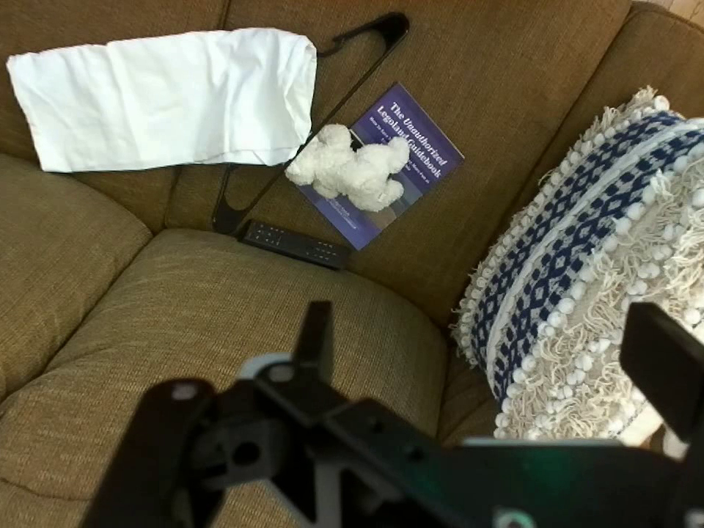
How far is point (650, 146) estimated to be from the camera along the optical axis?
0.626 m

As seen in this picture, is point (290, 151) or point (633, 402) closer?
point (633, 402)

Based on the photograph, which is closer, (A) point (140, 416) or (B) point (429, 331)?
(A) point (140, 416)

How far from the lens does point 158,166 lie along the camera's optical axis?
918mm

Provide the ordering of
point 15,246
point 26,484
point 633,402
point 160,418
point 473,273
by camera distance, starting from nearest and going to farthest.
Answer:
point 160,418
point 633,402
point 26,484
point 15,246
point 473,273

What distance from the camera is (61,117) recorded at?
899mm

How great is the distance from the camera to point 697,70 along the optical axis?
2.554ft

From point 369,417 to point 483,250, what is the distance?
2.747ft

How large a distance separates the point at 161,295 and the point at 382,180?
1.176 ft

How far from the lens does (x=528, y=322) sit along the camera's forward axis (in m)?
0.633

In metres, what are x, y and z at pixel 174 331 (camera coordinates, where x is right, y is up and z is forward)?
(-0.233, -0.088, 0.719)

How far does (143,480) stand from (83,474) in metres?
0.639

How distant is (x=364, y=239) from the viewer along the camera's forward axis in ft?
2.949

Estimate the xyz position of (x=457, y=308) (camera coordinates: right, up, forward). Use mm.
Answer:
(187, -78, 940)

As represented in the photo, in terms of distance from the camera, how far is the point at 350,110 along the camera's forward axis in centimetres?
83.0

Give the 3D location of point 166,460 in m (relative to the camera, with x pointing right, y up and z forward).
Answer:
(-0.030, -0.032, 0.089)

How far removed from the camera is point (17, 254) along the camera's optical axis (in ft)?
2.511

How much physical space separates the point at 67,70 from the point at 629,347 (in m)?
0.936

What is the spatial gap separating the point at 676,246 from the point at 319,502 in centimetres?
48.1

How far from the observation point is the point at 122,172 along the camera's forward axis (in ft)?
3.089

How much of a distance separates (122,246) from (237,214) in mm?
192

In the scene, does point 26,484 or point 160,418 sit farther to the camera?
point 26,484

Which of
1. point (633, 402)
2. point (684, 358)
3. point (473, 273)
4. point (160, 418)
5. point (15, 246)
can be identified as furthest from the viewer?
point (473, 273)
